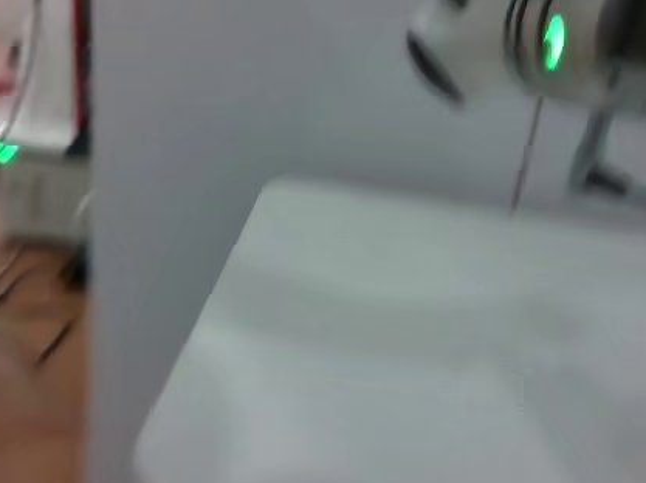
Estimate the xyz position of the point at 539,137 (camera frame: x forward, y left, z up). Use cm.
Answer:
(78.5, -18.2, 8.8)

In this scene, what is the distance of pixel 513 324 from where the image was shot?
2.033 feet

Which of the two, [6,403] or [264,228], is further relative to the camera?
[6,403]

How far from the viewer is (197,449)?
47.8cm

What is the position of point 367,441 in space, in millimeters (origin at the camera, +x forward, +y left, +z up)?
(498, -24, -108)

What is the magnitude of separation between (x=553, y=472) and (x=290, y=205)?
317 mm

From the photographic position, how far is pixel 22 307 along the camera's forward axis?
1.677m

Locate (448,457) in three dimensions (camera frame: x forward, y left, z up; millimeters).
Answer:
(495, -67, -115)

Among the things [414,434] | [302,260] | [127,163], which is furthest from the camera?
[127,163]

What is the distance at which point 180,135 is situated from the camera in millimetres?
832

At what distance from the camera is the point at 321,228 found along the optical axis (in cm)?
70.2

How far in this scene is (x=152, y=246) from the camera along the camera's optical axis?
87.9 cm

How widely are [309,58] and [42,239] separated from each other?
1121mm

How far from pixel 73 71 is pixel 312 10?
1.094m

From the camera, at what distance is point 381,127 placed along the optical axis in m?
0.801

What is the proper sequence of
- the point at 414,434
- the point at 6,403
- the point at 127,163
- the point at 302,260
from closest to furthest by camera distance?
1. the point at 414,434
2. the point at 302,260
3. the point at 127,163
4. the point at 6,403

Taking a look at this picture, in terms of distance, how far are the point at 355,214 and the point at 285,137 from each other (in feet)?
0.411

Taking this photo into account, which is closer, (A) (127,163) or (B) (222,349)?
(B) (222,349)

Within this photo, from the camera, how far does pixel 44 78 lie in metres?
1.777

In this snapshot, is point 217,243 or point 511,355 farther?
point 217,243

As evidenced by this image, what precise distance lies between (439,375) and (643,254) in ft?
0.915

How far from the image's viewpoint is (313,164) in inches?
32.39

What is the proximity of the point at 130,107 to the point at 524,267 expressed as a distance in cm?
37.0
